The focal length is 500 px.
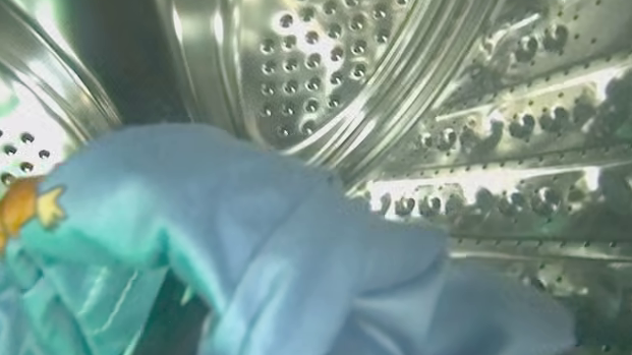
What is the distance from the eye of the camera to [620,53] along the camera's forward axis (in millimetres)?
231

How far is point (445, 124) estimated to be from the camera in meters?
0.310

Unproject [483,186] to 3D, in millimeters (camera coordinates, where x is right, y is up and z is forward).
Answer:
(86, -4, 280)

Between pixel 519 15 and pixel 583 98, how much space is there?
0.063 m

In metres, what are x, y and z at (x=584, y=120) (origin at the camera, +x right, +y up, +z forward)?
(0.119, 0.026, 0.241)

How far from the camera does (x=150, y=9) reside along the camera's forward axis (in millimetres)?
246

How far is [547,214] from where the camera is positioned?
24.7cm

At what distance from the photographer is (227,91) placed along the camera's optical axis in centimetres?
29.7

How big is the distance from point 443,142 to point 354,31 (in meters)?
0.086

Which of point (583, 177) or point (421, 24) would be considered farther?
point (421, 24)

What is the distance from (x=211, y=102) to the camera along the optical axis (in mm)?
291

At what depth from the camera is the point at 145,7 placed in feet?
0.803

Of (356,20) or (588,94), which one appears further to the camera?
(356,20)

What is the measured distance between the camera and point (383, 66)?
328mm

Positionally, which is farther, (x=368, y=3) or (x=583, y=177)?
(x=368, y=3)

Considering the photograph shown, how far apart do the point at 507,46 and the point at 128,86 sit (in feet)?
0.683

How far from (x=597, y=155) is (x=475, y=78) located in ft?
0.285

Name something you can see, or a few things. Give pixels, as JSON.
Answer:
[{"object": "blue garment", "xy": [280, 238]}]
